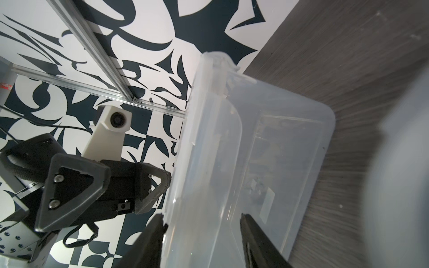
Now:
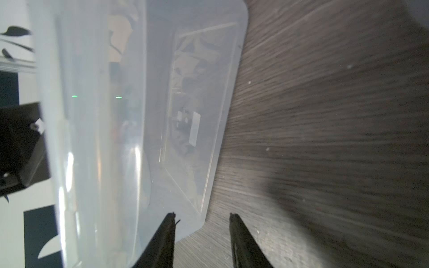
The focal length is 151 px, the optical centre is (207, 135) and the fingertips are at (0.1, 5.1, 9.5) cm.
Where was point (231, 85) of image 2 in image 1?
[311, 181]
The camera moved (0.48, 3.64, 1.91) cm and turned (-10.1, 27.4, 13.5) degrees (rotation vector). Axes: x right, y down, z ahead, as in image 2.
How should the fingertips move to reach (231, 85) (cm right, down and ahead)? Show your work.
Same point in image 1: (311, 181)
Lens distortion: small, but non-square pixels can throw off triangulation
Depth by eye: about 12.4 cm
Right of the camera: about 2.0 cm
Down from the camera: about -3.8 cm
Offset = (right, down, depth) - fingertips = (2.0, -3.8, 12.4) - (0.1, 5.1, 9.5) = (1.9, -8.9, 2.9) cm
Between the fingers? no
